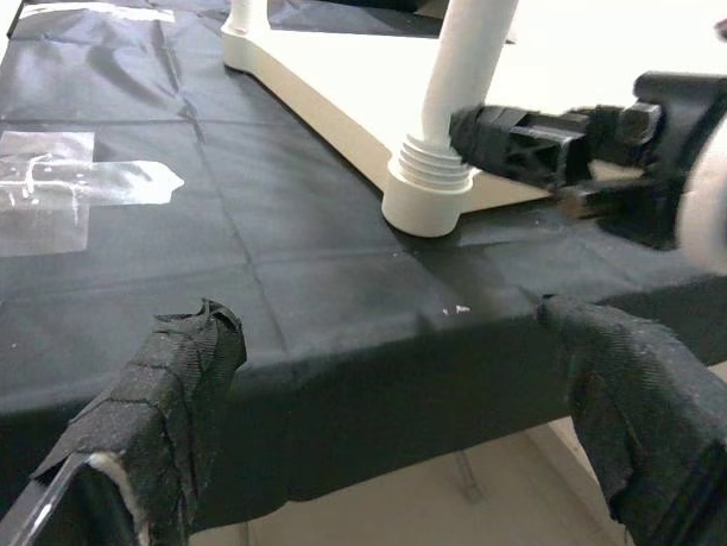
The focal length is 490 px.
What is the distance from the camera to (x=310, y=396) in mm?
229

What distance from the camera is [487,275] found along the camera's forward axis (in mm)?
311

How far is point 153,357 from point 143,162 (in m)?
0.29

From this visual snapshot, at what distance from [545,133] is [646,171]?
4.5cm

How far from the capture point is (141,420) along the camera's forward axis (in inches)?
2.50

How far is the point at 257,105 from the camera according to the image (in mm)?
443

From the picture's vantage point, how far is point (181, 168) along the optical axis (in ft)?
1.08

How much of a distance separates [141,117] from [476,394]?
32.5cm

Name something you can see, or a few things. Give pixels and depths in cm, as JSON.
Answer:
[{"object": "socket", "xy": [428, 198], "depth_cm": 30.9}]

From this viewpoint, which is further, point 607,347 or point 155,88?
point 155,88

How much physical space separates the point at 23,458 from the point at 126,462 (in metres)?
0.17

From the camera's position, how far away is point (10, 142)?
0.31 m

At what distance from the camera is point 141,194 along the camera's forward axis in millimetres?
296

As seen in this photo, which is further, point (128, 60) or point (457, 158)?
point (128, 60)

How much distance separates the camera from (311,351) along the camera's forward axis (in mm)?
232

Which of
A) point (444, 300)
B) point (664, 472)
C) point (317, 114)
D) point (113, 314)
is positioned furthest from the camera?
point (317, 114)

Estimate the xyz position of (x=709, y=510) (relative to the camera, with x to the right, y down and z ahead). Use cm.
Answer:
(4.6, 3.1, 6.2)

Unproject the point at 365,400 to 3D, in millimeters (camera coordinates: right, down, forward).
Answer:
(1, 66, 247)
